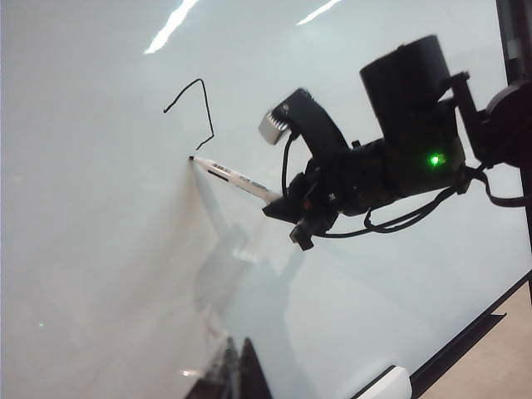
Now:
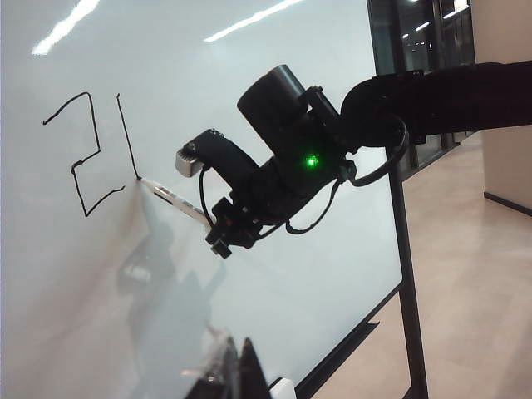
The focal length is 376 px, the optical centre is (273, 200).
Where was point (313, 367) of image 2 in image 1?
[429, 358]
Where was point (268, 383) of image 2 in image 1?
[380, 370]
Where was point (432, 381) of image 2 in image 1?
out of view
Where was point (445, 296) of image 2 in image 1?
out of view
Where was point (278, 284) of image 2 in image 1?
[389, 268]
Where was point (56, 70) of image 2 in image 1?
[172, 59]
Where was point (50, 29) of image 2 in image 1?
[164, 20]
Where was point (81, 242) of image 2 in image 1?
[199, 222]
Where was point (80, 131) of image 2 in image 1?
[194, 117]
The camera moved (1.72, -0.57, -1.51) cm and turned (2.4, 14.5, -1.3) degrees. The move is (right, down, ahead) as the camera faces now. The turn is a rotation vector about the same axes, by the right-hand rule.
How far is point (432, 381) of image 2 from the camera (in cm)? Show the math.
Match in image 1: out of view, so can't triangulate
Depth ~ 151.4 cm
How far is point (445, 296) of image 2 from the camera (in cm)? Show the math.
Match in image 1: out of view, so can't triangulate
Depth ~ 203.2 cm
